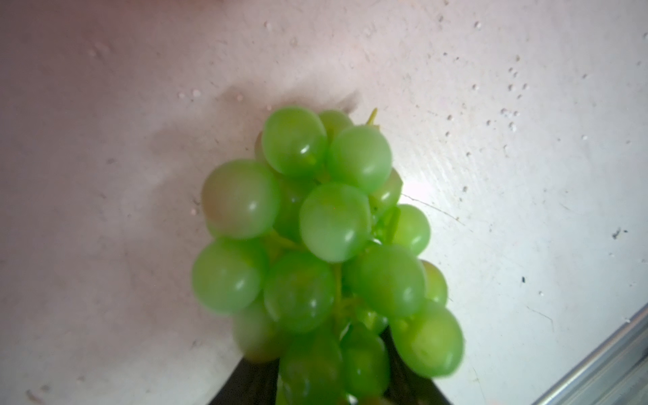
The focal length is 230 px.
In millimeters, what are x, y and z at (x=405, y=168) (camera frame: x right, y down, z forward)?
(38, -13, 106)

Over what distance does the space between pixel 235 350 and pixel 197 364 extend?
0.056 feet

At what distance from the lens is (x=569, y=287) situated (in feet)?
0.482

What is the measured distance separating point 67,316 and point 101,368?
0.025m

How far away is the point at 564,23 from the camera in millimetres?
109

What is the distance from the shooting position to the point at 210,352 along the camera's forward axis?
0.339ft

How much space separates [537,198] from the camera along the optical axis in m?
0.127

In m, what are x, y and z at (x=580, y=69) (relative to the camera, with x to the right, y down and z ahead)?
(0.131, -0.062, 0.116)

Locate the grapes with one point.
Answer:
(326, 224)

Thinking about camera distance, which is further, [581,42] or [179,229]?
[581,42]

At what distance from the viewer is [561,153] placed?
12.4 cm

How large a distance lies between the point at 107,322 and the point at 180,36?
10.7cm

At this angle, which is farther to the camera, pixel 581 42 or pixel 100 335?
pixel 581 42

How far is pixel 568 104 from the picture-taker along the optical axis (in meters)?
0.119

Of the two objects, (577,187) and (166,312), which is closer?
(166,312)

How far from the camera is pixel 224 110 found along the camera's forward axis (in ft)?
0.281

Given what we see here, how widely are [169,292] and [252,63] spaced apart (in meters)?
0.092

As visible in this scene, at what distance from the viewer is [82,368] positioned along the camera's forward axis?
93 mm
